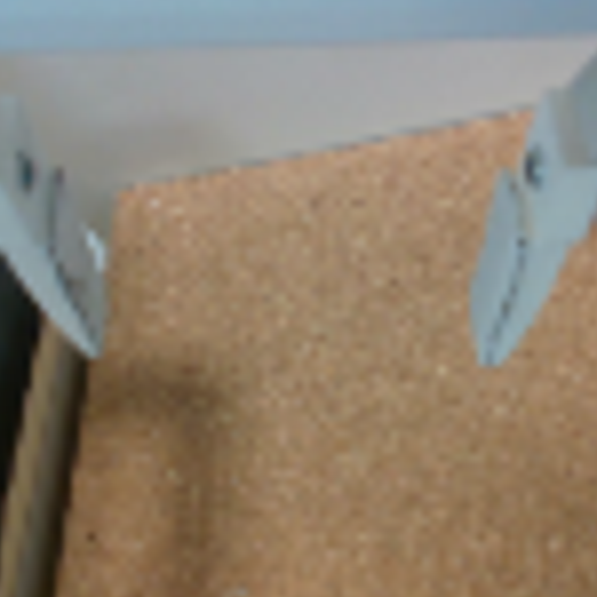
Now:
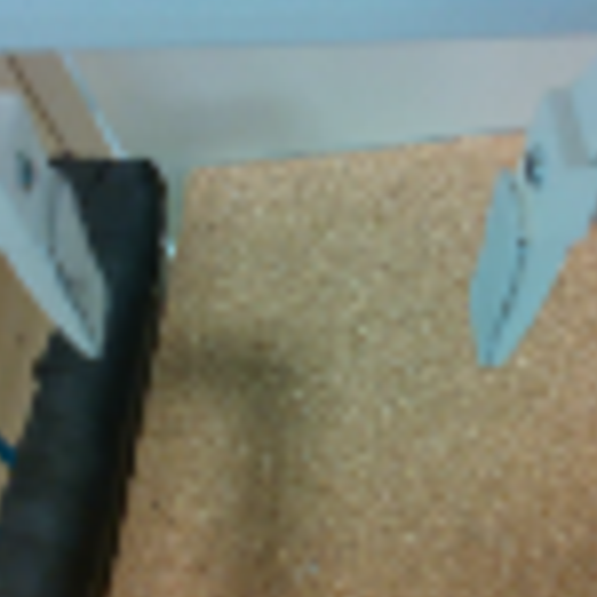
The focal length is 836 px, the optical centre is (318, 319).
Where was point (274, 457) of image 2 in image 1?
[203, 483]
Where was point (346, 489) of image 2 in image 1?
[272, 511]
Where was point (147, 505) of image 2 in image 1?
[83, 537]
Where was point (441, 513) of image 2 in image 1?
[363, 530]
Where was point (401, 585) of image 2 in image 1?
out of view
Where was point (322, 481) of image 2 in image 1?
[249, 504]
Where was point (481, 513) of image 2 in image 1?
[401, 528]
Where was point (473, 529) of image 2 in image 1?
[393, 544]
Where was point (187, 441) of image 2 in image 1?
[119, 471]
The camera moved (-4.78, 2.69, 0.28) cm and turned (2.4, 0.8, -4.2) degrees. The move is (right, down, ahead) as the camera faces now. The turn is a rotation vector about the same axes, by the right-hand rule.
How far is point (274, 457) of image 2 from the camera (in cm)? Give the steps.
Match in image 1: (203, 483)
Lens distortion: small
Without the rotation = (203, 483) rotated by (-2.4, -0.8, 4.2) degrees = (177, 511)
Parallax in x = 177 − 274 = -97 px
Pixels from centre = 177 − 318 = -141 px
Depth = (focal length × move right − pixels from centre × move ahead) / parallax = (836 × (-4.78) − (-141) × 0.28) / (-97) = (-3996.08 − (-39.48)) / (-97) = -3956.6 / (-97) = 40.8 cm
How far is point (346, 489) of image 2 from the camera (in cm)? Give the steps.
Match in image 1: (272, 511)
Lens distortion: small
Without the rotation = (272, 511) rotated by (-2.4, -0.8, 4.2) degrees = (244, 544)
Parallax in x = 244 − 346 = -102 px
Pixels from centre = 244 − 318 = -74 px
Depth = (focal length × move right − pixels from centre × move ahead) / parallax = (836 × (-4.78) − (-74) × 0.28) / (-102) = (-3996.08 − (-20.72)) / (-102) = -3975.36 / (-102) = 39.0 cm
